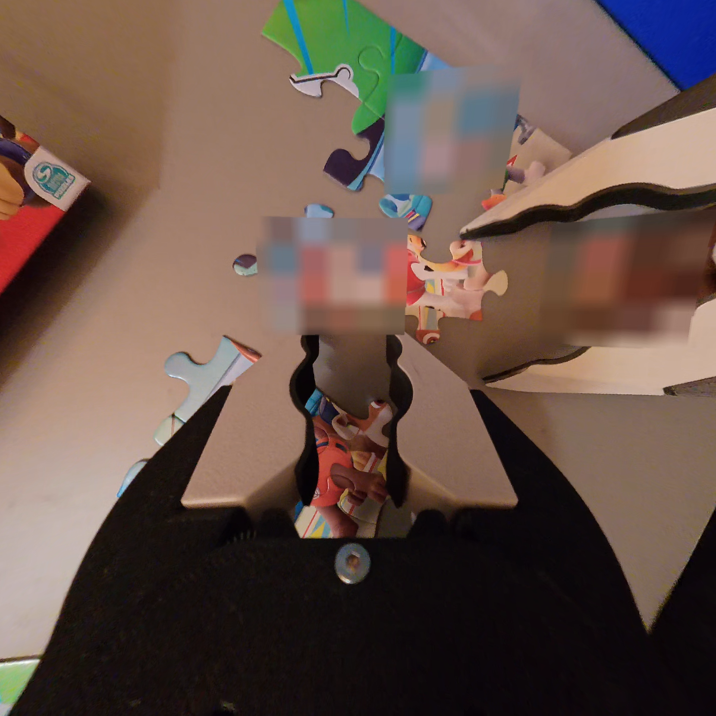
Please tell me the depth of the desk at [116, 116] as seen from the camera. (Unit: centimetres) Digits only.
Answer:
14.0
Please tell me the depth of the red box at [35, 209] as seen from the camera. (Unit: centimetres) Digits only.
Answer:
11.1
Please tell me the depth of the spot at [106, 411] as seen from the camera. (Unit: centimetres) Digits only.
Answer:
14.0
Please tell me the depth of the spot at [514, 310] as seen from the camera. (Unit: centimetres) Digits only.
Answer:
16.9
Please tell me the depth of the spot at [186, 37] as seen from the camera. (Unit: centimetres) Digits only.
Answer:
14.5
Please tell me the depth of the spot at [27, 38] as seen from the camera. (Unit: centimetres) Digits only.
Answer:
13.5
